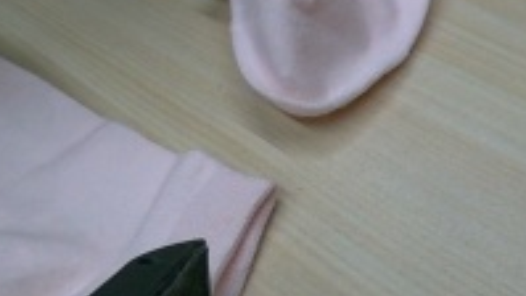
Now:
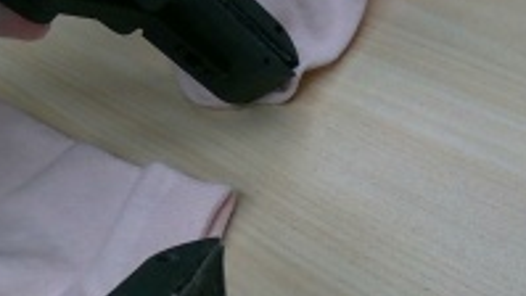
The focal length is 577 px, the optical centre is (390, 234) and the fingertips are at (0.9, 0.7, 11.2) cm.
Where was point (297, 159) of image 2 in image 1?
[344, 158]
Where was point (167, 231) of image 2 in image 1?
[204, 224]
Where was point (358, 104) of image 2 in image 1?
[409, 103]
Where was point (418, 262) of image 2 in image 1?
[472, 279]
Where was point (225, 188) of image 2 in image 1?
[267, 184]
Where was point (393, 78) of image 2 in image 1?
[448, 79]
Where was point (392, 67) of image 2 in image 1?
[447, 67]
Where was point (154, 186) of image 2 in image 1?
[191, 175]
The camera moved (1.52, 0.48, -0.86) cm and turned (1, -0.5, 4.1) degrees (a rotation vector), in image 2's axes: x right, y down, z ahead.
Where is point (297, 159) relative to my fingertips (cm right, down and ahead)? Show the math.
Match in image 1: (344, 158)
Lens distortion: small
With the camera's turn undone = (344, 158) rotated by (-1, 0.5, -4.1) degrees = (344, 172)
Disparity in x = 344 - 297 = 47 px
Pixels from centre = 344 - 390 = -46 px
Depth = (focal length * move right - pixels from centre * move ahead) / disparity = (577 * 1.52 - (-46) * (-0.86)) / 47 = (877.04 - 39.56) / 47 = 837.48 / 47 = 17.8 cm
Right of the camera = (x - centre x) * depth / focal length = (297 - 390) * 17.8 / 577 = -2.9 cm
Down from the camera = (y - centre y) * depth / focal length = (159 - 234) * 17.8 / 577 = -2.3 cm
Offset = (right, down, depth) - fingertips = (-2.9, -2.3, 17.8) - (0.9, 0.7, 11.2) = (-3.8, -3.0, 6.6) cm
Between the fingers? no
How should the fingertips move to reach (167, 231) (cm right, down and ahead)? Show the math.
Match in image 1: (204, 224)
Lens distortion: small
With the camera's turn undone = (204, 224) rotated by (-1, 0.5, -4.1) degrees = (210, 247)
Disparity in x = 210 - 167 = 43 px
Pixels from centre = 210 - 390 = -180 px
Depth = (focal length * move right - pixels from centre * move ahead) / disparity = (577 * 1.52 - (-180) * (-0.86)) / 43 = (877.04 - 154.8) / 43 = 722.24 / 43 = 16.8 cm
Right of the camera = (x - centre x) * depth / focal length = (167 - 390) * 16.8 / 577 = -6.5 cm
Down from the camera = (y - centre y) * depth / focal length = (231 - 234) * 16.8 / 577 = -0.1 cm
Offset = (right, down, depth) - fingertips = (-6.5, -0.1, 16.8) - (0.9, 0.7, 11.2) = (-7.4, -0.8, 5.6) cm
Between the fingers? no
